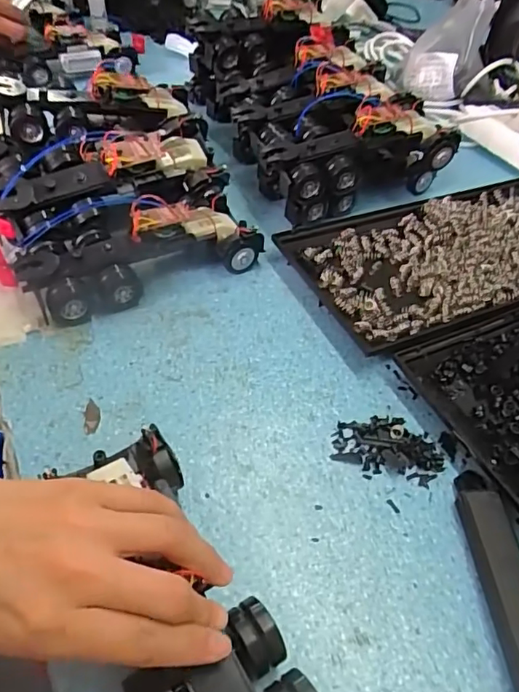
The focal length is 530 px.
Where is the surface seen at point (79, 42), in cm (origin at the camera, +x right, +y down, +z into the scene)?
(-22.4, -37.9, 67.2)

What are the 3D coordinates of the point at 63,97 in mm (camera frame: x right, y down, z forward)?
(-180, -229, 496)

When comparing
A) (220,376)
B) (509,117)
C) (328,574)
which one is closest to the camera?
(328,574)

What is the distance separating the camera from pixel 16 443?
34.2 cm

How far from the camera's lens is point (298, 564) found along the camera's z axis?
304 millimetres

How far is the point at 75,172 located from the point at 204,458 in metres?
0.258

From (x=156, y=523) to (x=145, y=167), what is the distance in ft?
1.032

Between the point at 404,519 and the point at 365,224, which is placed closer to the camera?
the point at 404,519

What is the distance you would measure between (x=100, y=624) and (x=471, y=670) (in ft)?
0.639

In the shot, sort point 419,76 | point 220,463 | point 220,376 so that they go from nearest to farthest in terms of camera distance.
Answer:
1. point 220,463
2. point 220,376
3. point 419,76

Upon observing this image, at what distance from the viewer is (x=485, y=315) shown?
1.436 feet

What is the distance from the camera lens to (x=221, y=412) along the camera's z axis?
369mm

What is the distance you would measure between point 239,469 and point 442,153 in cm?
37.8

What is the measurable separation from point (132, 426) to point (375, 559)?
0.173 meters

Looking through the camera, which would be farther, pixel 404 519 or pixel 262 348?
pixel 262 348

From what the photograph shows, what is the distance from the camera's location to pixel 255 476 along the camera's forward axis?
34.0cm

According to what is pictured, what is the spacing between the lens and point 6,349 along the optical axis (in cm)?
39.1

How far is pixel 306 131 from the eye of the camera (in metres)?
0.527

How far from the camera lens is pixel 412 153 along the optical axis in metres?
0.562

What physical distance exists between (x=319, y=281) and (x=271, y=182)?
12.1cm

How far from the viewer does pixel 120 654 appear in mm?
203

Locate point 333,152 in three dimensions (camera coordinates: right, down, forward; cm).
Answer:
(7.0, -18.1, 49.9)

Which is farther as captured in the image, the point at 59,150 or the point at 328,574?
the point at 59,150
